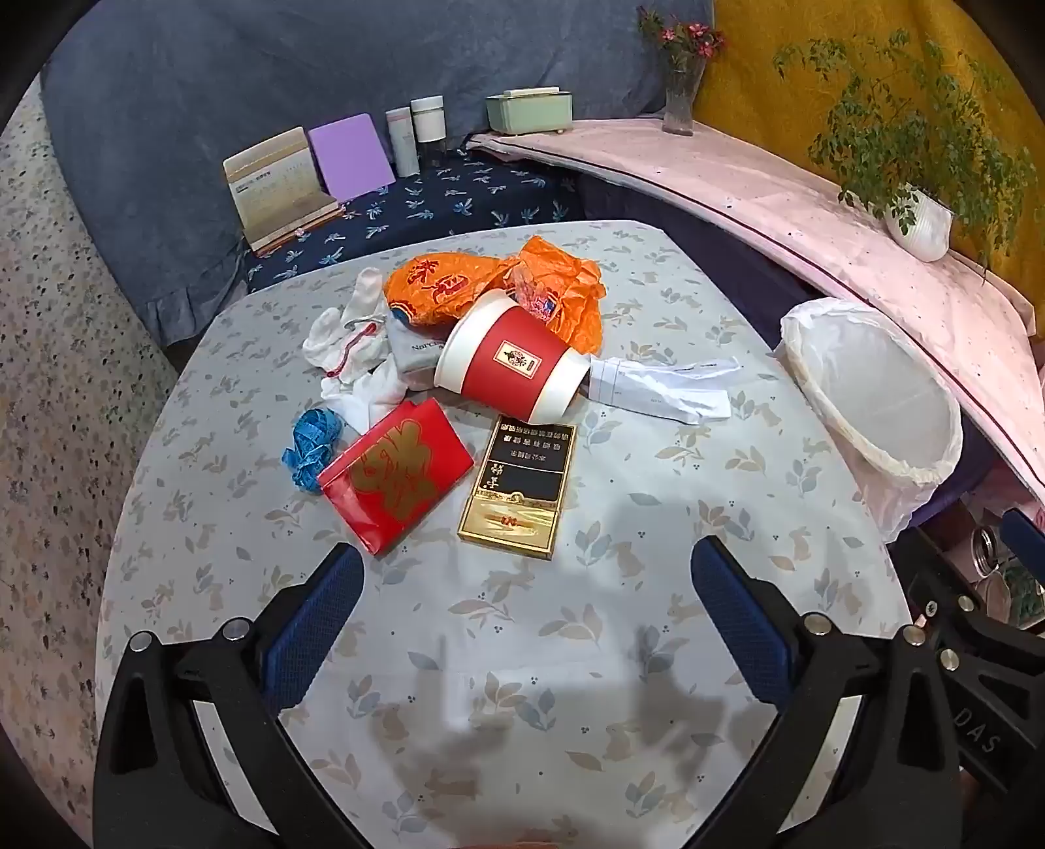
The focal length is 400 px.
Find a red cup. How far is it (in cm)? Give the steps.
Pixel: (516, 360)
Edge pixels: (454, 329), (573, 395)
Size in the image = √((573 − 454)² + (395 − 329)²) = 136 px
True size ≈ 8.7 cm
Depth = focal length × true size / size in the image = 400 × 8.7 / 136 = 25.6 cm
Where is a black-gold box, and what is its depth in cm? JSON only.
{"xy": [519, 487], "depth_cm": 24.5}
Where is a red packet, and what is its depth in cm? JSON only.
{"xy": [398, 479], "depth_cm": 23.3}
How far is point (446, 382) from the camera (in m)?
0.26
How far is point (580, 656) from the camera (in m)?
0.19
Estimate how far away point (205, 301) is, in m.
0.69
